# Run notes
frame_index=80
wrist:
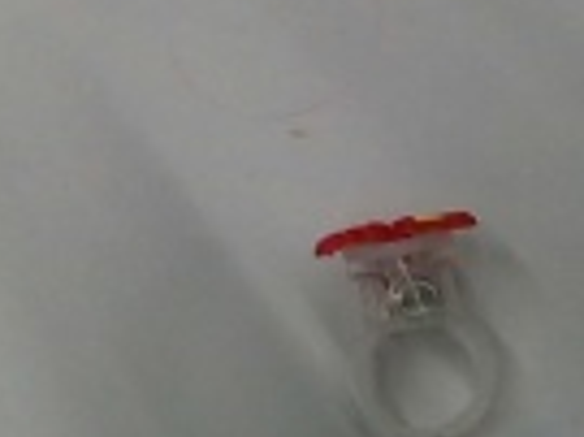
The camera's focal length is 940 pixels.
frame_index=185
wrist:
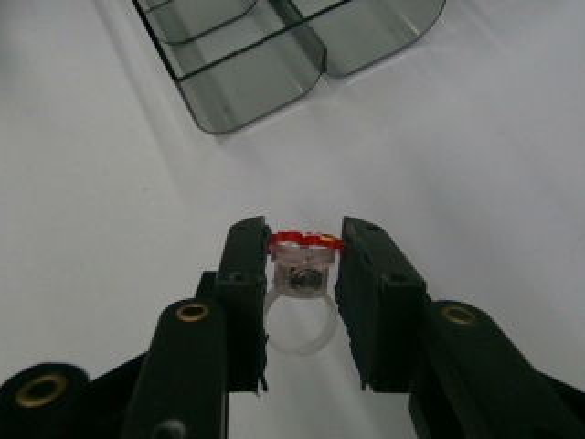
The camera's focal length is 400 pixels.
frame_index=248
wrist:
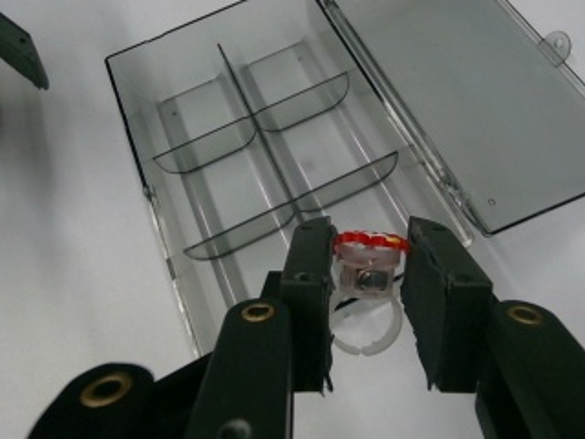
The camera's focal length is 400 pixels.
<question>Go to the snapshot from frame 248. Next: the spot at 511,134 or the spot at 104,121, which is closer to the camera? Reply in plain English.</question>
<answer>Looks like the spot at 511,134.</answer>
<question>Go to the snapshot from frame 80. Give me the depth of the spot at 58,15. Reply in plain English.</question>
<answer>It's 17.8 cm away.</answer>
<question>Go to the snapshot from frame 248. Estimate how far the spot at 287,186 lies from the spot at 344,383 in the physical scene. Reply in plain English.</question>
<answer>Straight line: 11.1 cm.</answer>
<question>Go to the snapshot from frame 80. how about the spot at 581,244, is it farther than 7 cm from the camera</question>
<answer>yes</answer>
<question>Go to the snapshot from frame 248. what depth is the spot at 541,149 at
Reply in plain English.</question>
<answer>The camera is 21.3 cm from the spot at 541,149.</answer>
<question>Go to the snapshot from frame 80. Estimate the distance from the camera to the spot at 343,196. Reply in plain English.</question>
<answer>It's 16.0 cm away.</answer>
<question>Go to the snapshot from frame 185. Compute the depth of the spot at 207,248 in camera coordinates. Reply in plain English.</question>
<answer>About 16.3 cm.</answer>
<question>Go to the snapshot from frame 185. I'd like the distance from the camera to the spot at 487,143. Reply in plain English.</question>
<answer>It's 17.5 cm away.</answer>
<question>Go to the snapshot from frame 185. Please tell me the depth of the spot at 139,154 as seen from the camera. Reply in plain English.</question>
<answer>Roughly 18.0 cm from the viewpoint.</answer>
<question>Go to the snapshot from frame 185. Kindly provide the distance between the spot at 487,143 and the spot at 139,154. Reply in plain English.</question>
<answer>Looks like 15.4 cm.</answer>
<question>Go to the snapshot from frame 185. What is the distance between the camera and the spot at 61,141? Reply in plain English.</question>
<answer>About 18.4 cm from the camera.</answer>
